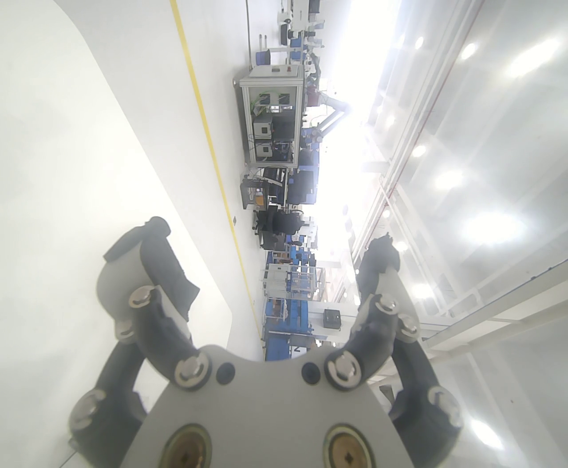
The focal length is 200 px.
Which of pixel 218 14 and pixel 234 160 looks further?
pixel 234 160

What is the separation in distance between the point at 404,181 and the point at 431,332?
3.728 meters

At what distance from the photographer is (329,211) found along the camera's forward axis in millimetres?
6417

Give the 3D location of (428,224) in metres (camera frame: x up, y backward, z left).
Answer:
(0.192, -4.667, -3.668)

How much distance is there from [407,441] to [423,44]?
7.430m

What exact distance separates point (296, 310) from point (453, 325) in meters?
3.251

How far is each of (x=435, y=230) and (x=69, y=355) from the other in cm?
576.4

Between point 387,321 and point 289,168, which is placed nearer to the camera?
point 387,321

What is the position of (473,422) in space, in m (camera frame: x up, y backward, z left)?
(-3.366, -3.503, -3.550)

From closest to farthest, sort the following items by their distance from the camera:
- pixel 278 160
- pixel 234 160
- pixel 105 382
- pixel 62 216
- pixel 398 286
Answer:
pixel 105 382 < pixel 398 286 < pixel 62 216 < pixel 234 160 < pixel 278 160

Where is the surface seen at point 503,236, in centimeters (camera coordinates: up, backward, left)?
(-6.4, -298.3, -347.5)

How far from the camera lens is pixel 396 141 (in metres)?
5.477

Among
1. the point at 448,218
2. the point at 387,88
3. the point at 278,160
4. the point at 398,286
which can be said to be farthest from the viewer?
the point at 387,88

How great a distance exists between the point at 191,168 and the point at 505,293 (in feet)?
15.054

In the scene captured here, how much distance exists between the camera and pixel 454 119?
413.2 cm

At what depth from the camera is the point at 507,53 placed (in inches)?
125.28

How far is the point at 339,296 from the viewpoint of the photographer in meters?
6.384

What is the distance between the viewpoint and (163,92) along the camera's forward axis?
1.283 meters

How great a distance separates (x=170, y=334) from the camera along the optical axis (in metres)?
0.074

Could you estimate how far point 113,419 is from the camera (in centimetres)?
6.4

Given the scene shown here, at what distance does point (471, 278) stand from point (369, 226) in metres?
2.919

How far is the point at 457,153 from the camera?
4.008 m

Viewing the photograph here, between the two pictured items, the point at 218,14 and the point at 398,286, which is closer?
the point at 398,286
